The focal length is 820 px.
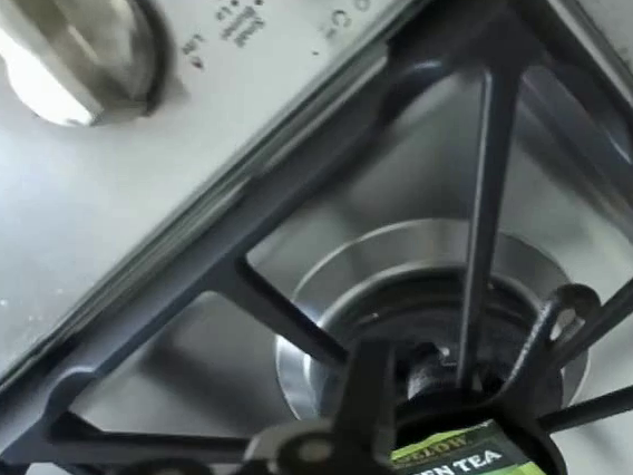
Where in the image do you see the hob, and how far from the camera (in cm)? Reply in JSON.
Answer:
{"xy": [171, 375], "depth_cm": 40.9}

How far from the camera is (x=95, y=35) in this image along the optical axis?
0.916 feet

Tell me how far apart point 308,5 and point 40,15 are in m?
0.08

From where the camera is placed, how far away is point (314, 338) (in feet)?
1.04

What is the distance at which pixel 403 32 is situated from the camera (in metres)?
0.28

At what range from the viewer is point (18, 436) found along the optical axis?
0.34 metres

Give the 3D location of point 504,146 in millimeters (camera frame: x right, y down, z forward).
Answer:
(65, -31, 277)

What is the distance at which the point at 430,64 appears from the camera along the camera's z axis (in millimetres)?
265

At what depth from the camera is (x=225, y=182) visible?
11.80 inches

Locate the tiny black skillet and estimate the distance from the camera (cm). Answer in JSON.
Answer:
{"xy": [523, 393], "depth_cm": 29.7}

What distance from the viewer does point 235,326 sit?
39.1 centimetres

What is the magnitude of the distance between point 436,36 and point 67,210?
0.491ft

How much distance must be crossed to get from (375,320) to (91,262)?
0.12 meters

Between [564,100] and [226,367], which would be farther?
[226,367]

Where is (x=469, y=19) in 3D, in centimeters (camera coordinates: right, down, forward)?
(4.9, -7.0, 26.0)

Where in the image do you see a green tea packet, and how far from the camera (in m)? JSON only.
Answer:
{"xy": [478, 468], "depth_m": 0.306}

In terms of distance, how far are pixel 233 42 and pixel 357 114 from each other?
0.153 feet

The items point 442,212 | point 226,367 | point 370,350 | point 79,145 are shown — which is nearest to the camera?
point 370,350

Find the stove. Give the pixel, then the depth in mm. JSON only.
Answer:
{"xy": [71, 174], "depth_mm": 316}

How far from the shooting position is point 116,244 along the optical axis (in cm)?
31.9

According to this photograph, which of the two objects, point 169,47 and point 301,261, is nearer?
point 169,47

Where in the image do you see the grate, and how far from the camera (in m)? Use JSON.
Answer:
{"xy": [490, 170], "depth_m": 0.280}
